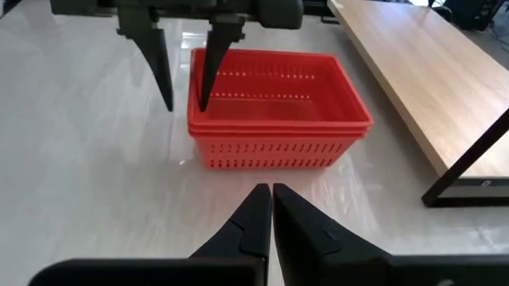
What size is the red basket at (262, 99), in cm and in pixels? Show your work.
Real size ≈ 15.2 cm
Opposite edges: (188, 107), (369, 114)
Size in pixels = √((369 - 188)² + (114 - 107)²) = 181 px
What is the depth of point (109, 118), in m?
0.31
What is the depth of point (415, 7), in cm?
52.7
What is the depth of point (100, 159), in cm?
27.3
